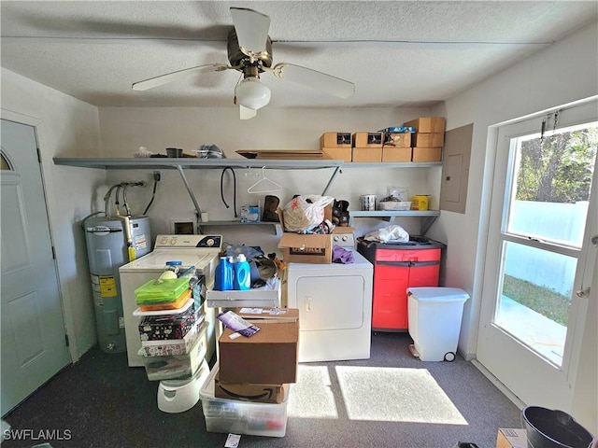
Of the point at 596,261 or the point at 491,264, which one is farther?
the point at 491,264

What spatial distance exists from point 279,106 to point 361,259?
5.61ft

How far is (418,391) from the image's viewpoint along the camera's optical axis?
6.14 feet

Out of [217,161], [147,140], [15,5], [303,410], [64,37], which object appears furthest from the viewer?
[147,140]

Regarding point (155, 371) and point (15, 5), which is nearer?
point (15, 5)

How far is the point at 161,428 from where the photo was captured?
63.0 inches

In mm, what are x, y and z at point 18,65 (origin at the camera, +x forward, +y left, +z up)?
(1626, 1788, 1009)

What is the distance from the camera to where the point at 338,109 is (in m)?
2.64

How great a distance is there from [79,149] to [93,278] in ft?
3.82

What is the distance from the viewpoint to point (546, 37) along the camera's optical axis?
4.51ft

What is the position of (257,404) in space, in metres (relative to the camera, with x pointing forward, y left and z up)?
(1.51, 0.25, -1.07)

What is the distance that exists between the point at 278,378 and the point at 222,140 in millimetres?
2206

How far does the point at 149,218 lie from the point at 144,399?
1560mm

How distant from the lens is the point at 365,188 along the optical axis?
276cm

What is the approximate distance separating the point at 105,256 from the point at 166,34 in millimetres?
1814

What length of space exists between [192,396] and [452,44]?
2.73 meters

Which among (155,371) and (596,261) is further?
(155,371)

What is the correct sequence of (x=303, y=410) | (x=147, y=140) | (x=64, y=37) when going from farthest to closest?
1. (x=147, y=140)
2. (x=303, y=410)
3. (x=64, y=37)

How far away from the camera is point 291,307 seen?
212 cm

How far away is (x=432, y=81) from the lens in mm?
1963

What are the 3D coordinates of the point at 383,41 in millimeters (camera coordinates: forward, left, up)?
(1404, -465, 1005)

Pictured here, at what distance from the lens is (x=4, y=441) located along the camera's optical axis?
59.4 inches

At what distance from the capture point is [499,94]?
1.82 metres
